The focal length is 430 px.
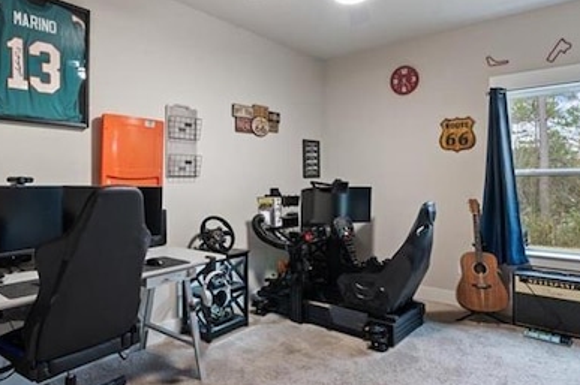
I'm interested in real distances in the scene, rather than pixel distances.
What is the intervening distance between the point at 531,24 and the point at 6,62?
4061 millimetres

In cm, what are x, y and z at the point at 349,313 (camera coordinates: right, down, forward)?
(48, 98, 348)

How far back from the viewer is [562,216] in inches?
148

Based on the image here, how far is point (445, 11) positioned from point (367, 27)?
0.74m

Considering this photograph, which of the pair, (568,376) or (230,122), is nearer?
(568,376)

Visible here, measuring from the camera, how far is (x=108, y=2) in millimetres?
3025

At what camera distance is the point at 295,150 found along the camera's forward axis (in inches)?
190

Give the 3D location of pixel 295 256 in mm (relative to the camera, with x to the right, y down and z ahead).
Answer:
(51, 565, 3774)

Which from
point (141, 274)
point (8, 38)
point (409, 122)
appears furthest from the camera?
point (409, 122)

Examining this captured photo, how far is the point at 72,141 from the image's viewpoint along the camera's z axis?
2.86 meters

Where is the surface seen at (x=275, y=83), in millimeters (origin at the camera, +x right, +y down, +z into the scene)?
(-162, -1172, 4524)

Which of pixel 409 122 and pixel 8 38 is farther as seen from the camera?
pixel 409 122

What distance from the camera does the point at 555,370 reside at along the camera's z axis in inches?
111

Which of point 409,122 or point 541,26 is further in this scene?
point 409,122

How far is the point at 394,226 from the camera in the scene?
4.68 meters

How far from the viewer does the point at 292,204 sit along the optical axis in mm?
4582

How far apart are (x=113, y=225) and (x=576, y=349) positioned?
3.30 metres

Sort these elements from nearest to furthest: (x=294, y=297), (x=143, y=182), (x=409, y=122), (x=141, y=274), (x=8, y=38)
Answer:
(x=141, y=274) < (x=8, y=38) < (x=143, y=182) < (x=294, y=297) < (x=409, y=122)

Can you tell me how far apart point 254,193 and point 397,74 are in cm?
201

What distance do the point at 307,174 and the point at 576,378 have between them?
3.13 metres

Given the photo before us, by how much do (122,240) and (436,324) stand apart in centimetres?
284

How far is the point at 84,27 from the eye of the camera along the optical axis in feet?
9.38

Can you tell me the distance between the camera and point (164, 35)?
3.42 m
